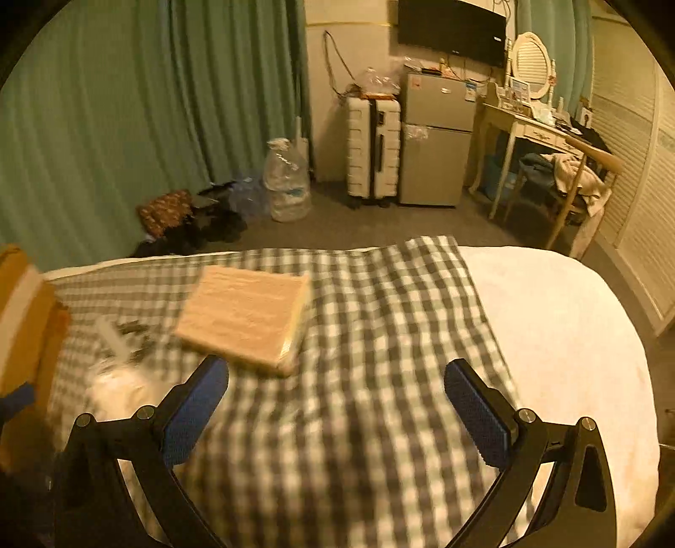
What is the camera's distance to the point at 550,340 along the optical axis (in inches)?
7.00

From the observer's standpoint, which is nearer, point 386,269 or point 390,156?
point 386,269

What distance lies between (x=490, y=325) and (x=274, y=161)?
122.0 cm

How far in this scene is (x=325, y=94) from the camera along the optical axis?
4.252 feet

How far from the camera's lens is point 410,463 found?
0.426 ft

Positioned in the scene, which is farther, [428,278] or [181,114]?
[181,114]

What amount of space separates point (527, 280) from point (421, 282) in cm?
13.3

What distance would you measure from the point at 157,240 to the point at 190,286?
1.330 m

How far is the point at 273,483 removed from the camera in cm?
12.5

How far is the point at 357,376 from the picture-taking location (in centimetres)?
17.5

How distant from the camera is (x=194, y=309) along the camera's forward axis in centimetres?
18.7

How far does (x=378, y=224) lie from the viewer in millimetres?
1326

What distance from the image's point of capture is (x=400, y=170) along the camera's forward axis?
1.287 m

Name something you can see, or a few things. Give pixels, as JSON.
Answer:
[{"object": "water jug", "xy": [287, 186]}, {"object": "bare white mattress", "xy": [557, 346]}, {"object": "cloth", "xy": [118, 388]}]

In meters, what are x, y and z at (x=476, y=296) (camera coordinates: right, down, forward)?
(0.125, 0.012, 0.210)

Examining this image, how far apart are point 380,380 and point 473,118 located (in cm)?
144.1

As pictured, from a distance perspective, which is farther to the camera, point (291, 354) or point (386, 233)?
point (386, 233)

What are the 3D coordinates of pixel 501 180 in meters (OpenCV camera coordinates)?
(0.971, -0.609, 1.227)
